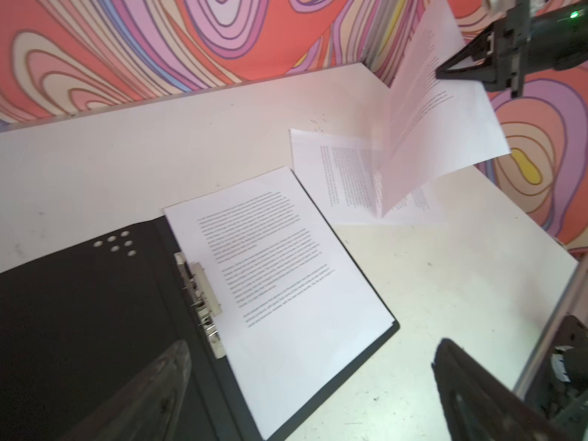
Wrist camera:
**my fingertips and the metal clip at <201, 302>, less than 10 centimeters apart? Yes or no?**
No.

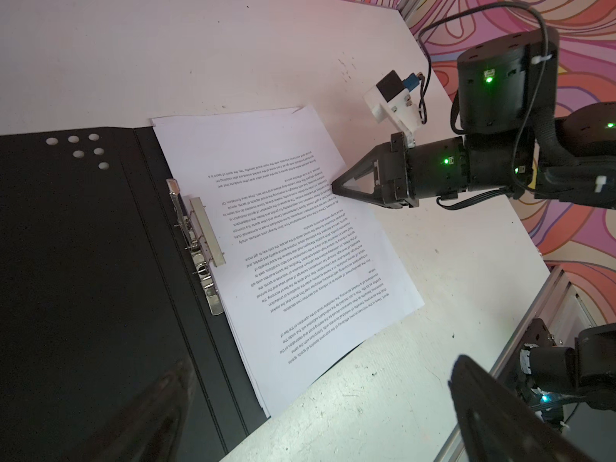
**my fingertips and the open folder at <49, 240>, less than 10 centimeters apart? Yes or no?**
No.

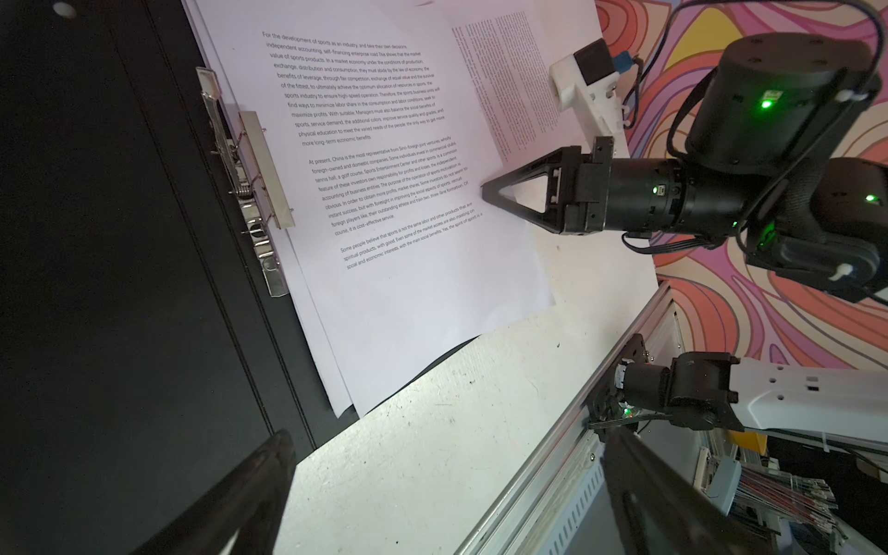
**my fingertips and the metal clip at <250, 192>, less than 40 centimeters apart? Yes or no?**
Yes.

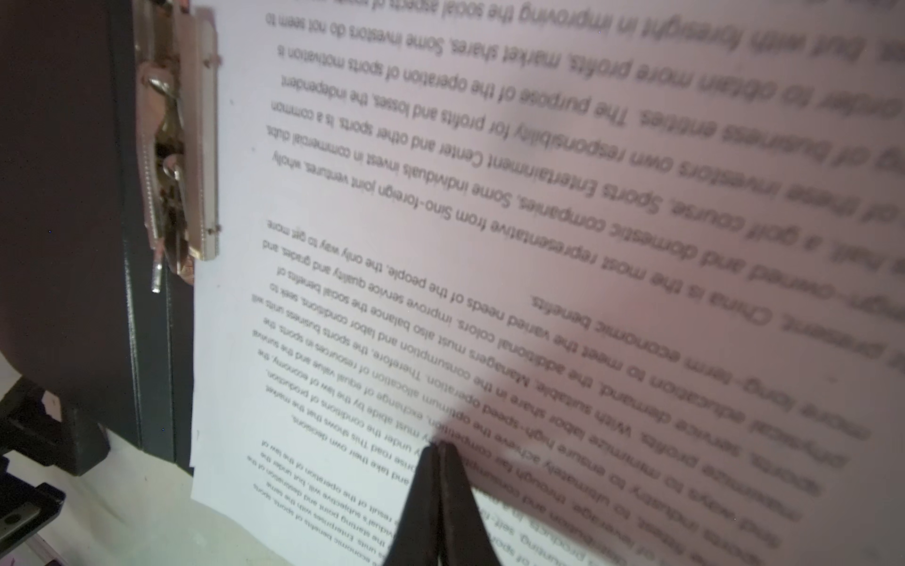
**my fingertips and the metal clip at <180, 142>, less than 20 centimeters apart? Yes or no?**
Yes.

